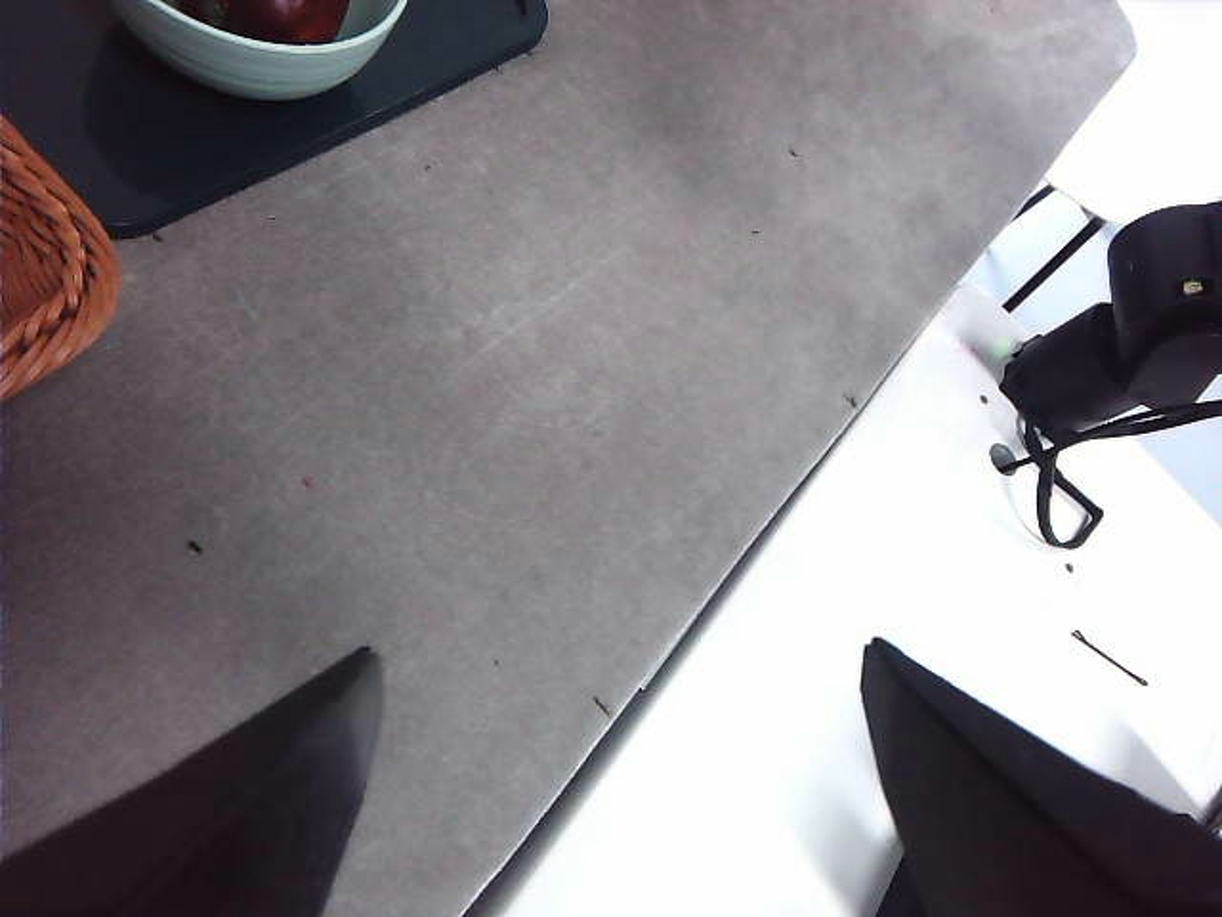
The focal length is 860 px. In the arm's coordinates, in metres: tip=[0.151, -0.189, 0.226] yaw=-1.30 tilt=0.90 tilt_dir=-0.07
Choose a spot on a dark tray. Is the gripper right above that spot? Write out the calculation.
Dark tray: at (149, 144)
Where the gripper would land: (394, 809)
Offset right in the image ~ -0.124 m
Offset up in the image ~ 0.233 m
Image right, in the arm's axes = (cos(yaw), sin(yaw)) = (cos(-1.30), sin(-1.30)) = (0.267, -0.964)
Image up, in the arm's axes = (-sin(yaw), cos(yaw)) = (0.964, 0.267)
Move = offset right * image right + offset up * image up = -0.124 * (0.267, -0.964) + 0.233 * (0.964, 0.267) = (0.192, 0.182) m
Goal = tip + move = (0.151, -0.189) + (0.192, 0.182) = (0.343, -0.007) m
Distance to move = sqrt(0.192**2 + 0.182**2) = 0.265 m
Lined up (within 0.02 m)? 0.265 >= 0.02, so no
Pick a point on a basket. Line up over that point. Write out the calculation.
Basket: at (58, 253)
Where the gripper would land: (394, 809)
Offset right in the image ~ -0.124 m
Offset up in the image ~ 0.139 m
Image right, in the arm's axes = (cos(yaw), sin(yaw)) = (cos(-1.30), sin(-1.30)) = (0.267, -0.964)
Image up, in the arm's axes = (-sin(yaw), cos(yaw)) = (0.964, 0.267)
Move = offset right * image right + offset up * image up = -0.124 * (0.267, -0.964) + 0.139 * (0.964, 0.267) = (0.101, 0.157) m
Goal = tip + move = (0.151, -0.189) + (0.101, 0.157) = (0.252, -0.032) m
Distance to move = sqrt(0.101**2 + 0.157**2) = 0.187 m
Lined up already (within 0.02 m)? 0.187 >= 0.02, so no
